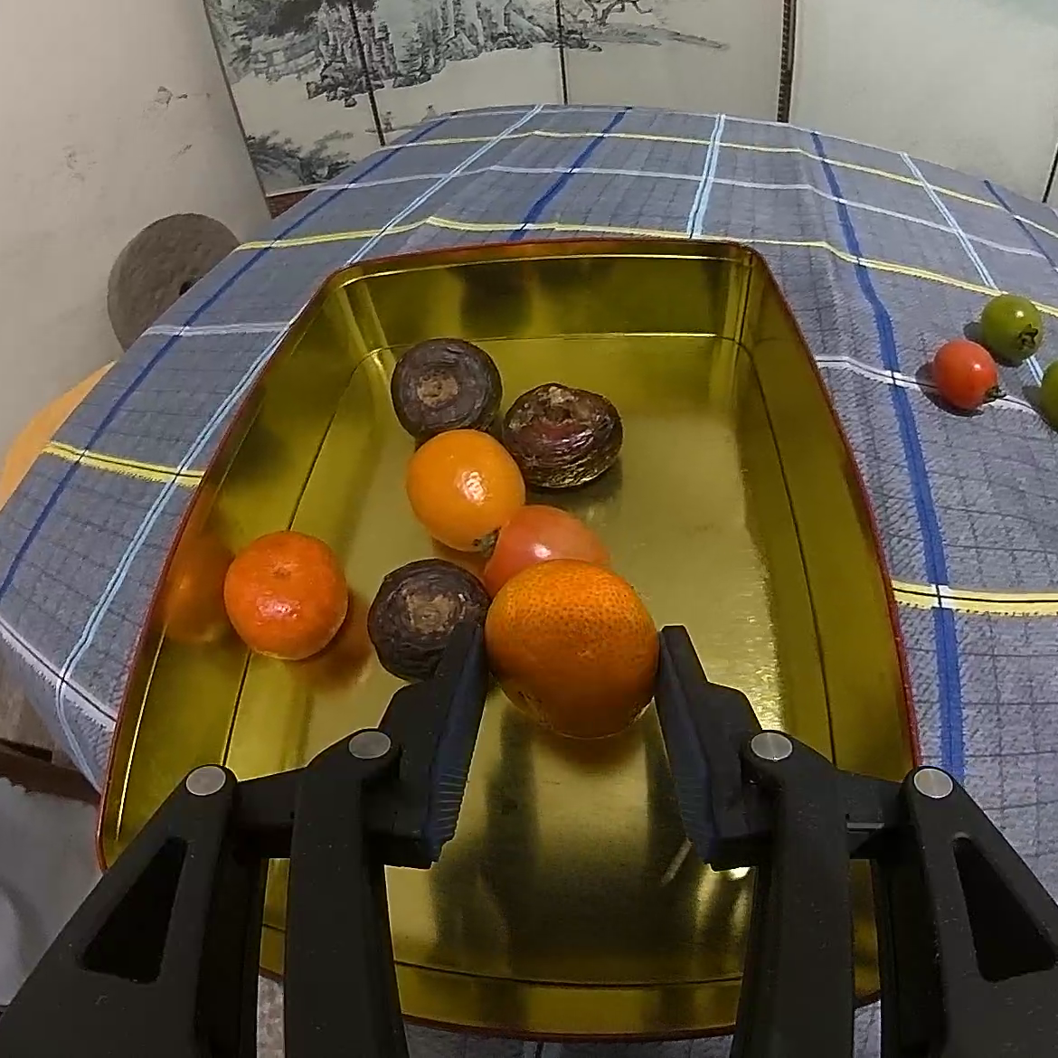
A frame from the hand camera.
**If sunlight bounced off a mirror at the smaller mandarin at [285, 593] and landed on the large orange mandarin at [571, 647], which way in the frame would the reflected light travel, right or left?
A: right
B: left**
A

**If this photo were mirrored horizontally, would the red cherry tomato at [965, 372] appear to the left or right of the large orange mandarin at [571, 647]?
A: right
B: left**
B

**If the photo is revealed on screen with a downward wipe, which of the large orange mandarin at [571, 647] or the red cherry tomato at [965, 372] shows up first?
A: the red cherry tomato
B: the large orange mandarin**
A

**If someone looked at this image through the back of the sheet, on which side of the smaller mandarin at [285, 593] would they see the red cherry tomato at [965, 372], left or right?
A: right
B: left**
B

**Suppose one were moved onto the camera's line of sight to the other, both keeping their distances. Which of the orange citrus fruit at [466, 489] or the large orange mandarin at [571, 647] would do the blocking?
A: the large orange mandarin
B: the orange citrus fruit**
A

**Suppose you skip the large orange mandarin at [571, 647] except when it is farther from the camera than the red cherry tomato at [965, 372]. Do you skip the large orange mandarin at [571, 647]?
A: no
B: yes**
B

